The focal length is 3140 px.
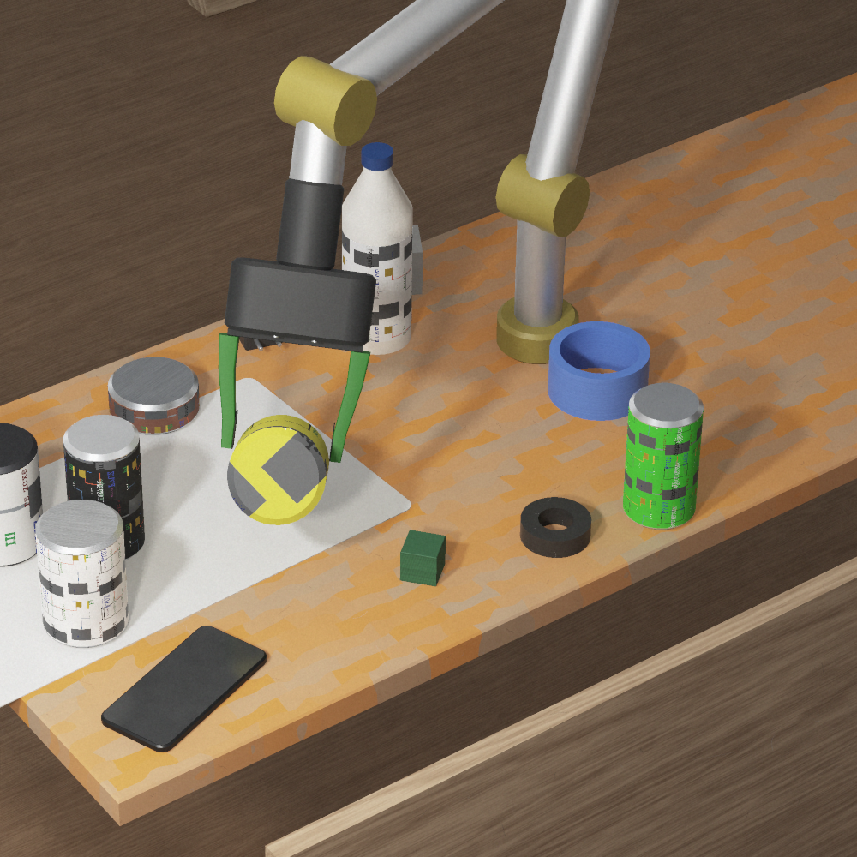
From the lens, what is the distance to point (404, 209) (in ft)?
9.748

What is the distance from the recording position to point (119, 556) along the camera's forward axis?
2659 mm

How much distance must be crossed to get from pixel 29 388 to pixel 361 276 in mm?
1813

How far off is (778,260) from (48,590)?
0.910 m

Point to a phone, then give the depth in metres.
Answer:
(183, 688), 2.644 metres

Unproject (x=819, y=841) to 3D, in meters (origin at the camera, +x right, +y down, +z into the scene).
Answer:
(0.340, 0.358, 2.731)

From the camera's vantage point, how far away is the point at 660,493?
280.5 centimetres

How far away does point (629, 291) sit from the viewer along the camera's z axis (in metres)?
3.141

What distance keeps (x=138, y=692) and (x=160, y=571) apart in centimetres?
16.9

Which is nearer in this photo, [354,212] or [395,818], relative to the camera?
[395,818]

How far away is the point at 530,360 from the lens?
3.032 m

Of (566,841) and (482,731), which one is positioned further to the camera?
(482,731)

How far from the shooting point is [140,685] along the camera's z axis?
8.683 feet

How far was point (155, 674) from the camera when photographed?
2.657 metres

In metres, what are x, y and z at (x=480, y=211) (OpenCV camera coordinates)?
(0.080, -0.334, 4.842)

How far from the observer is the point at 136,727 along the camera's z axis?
2605mm

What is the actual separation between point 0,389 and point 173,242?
1.449 ft

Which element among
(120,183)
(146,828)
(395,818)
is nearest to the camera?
(395,818)
